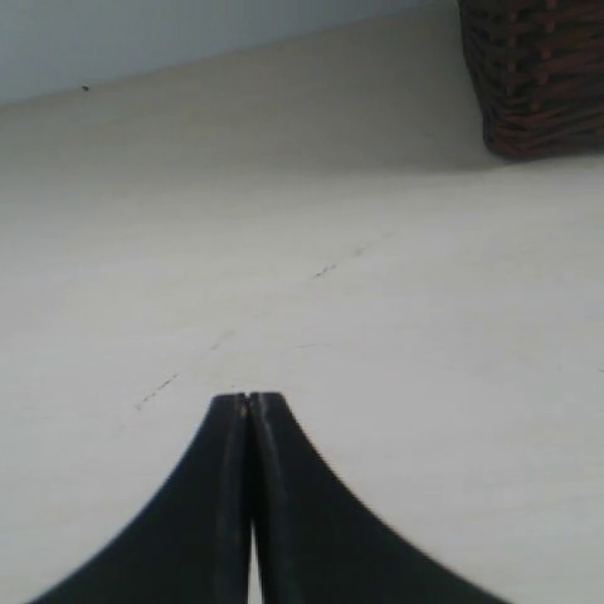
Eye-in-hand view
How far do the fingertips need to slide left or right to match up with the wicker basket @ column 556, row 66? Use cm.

17.6 centimeters right, approximately.

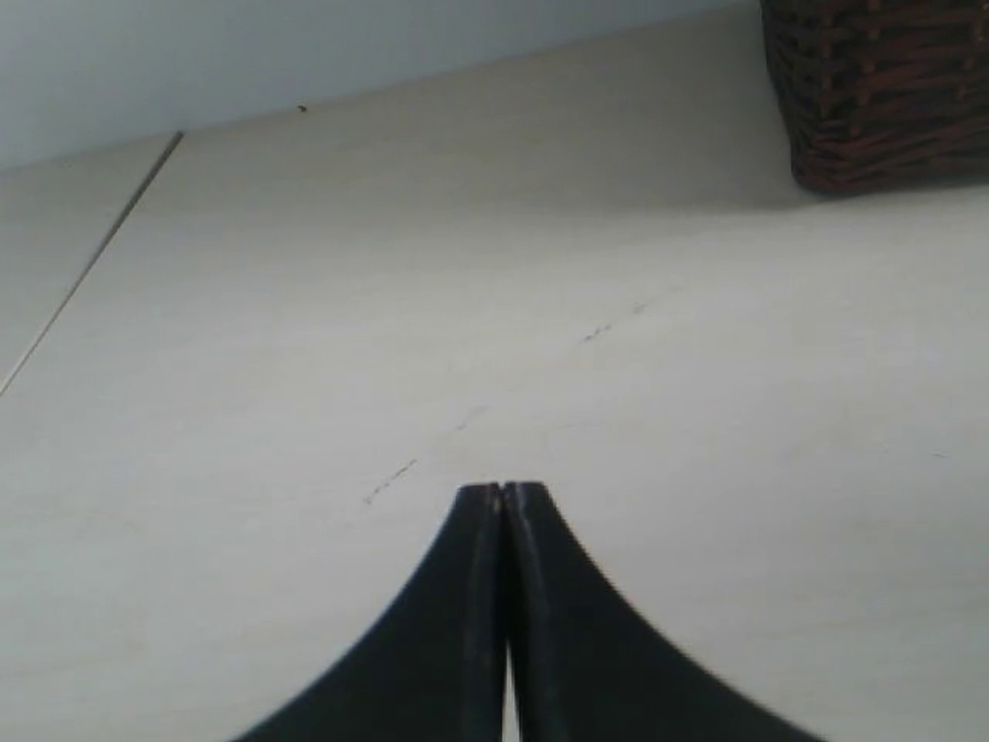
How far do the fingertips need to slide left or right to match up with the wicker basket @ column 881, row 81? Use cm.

17.6 centimeters right, approximately.

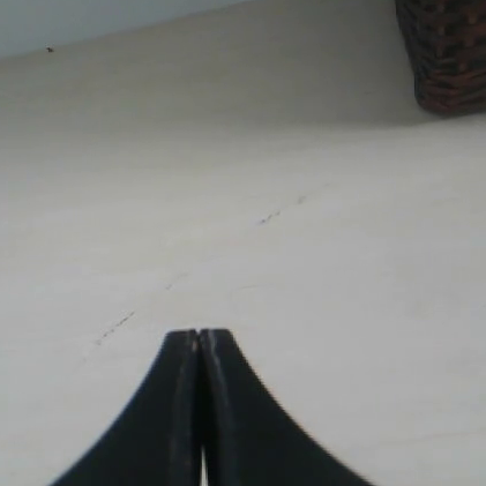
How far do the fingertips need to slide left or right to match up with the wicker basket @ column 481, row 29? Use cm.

17.6 centimeters right, approximately.

